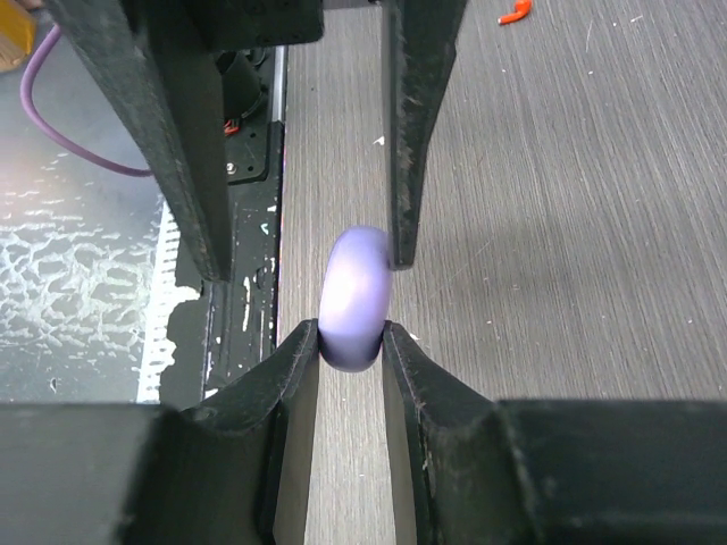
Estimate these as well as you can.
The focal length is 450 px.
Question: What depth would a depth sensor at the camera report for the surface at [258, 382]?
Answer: Roughly 3.6 in from the viewpoint.

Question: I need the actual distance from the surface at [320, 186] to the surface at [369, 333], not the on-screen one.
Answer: I'd say 12.0 in.

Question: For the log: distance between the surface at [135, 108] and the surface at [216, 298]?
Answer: It's about 12.4 in.

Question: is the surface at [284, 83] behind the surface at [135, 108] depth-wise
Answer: yep

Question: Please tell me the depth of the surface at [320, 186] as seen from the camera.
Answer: Roughly 16.4 in.

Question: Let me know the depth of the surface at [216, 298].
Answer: 15.8 in.

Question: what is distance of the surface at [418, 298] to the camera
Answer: I'd estimate 13.9 in.

